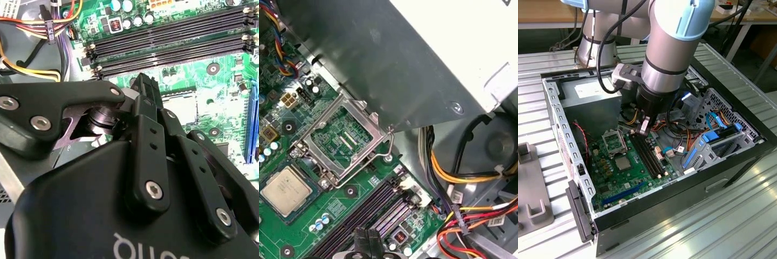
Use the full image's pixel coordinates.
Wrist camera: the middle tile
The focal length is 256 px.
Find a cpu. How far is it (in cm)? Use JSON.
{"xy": [287, 191], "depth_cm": 20.8}
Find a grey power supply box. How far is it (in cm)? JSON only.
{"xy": [421, 58], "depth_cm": 8.7}
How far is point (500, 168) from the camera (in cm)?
18.2
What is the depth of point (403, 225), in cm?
22.5
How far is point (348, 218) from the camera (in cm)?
21.5
